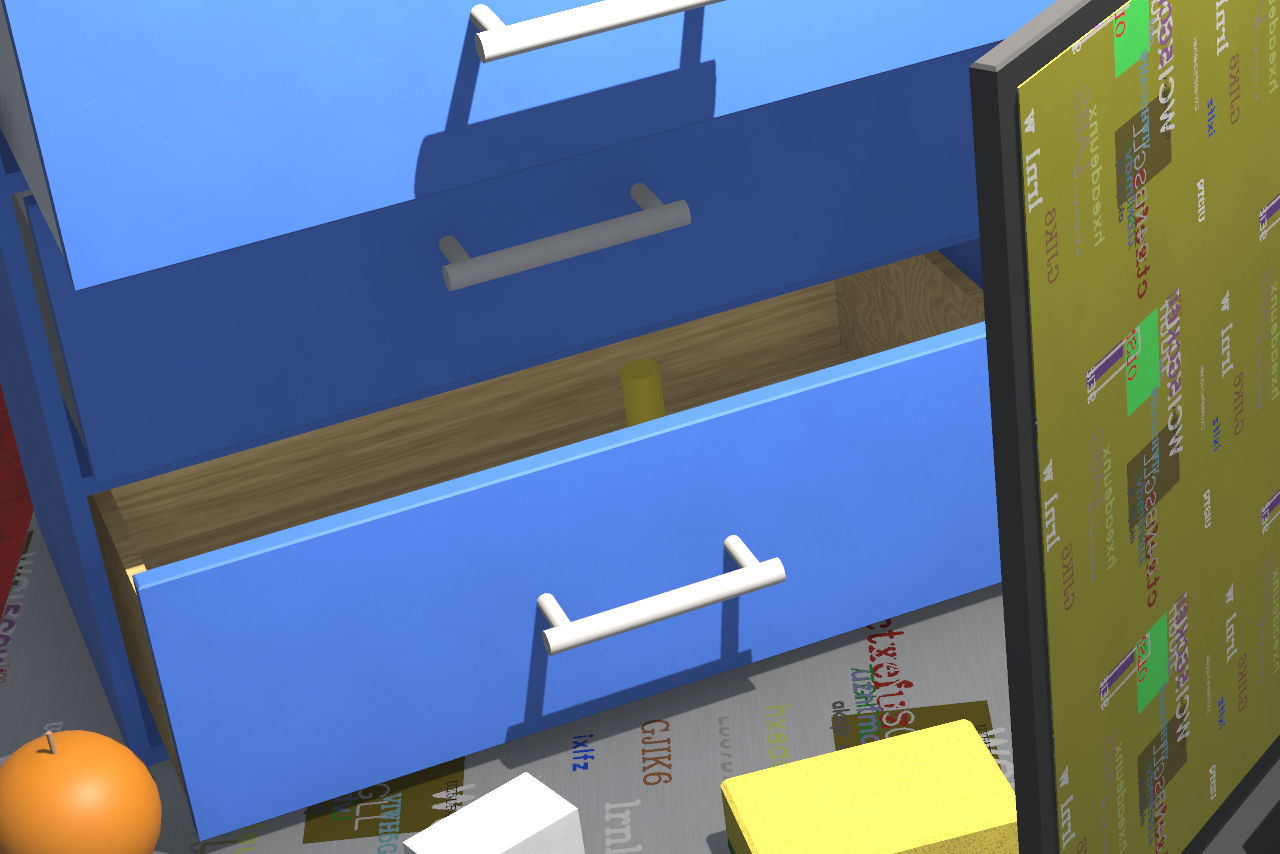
[request] Guess how far the surface at x=170, y=772 is from the lens. Round it.
[reply] about 1.3 metres
[request] At what distance from the camera does the surface at x=57, y=512 appear? Round it.
[reply] about 1.3 metres
[request] please estimate depth for the surface at x=733, y=388
Round it.
[reply] about 1.5 metres
[request] How far off is the surface at x=733, y=388 from the surface at x=648, y=156? Round it.
[reply] about 0.3 metres
[request] Depth of the surface at x=282, y=576 from the viewer? Round it.
[reply] about 1.2 metres
[request] The surface at x=641, y=669: less than 0.7 metres from camera?
[reply] no
